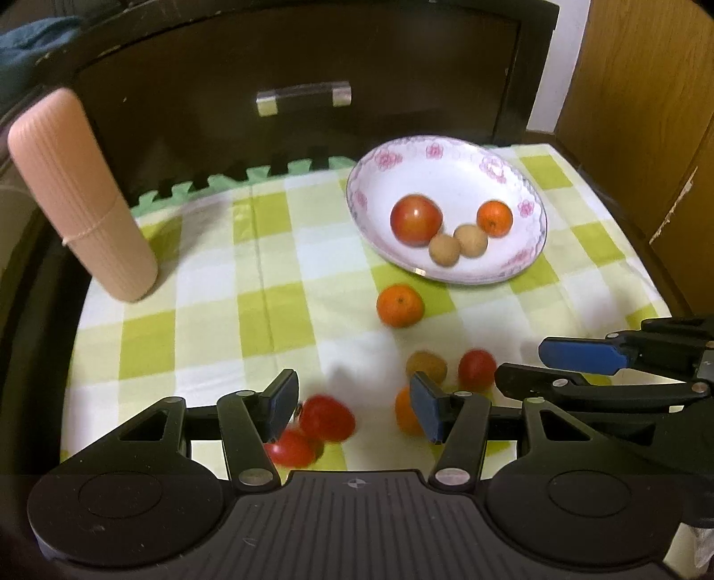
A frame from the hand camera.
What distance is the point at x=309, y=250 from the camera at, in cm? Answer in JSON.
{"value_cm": 28.8}
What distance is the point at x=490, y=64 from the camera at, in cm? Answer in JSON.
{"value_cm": 27.5}
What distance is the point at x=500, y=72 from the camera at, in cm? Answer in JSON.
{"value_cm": 28.5}
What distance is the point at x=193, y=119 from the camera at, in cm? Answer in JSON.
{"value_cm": 27.8}
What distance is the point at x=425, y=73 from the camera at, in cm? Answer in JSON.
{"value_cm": 28.3}
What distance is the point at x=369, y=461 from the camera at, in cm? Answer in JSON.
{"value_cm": 20.0}
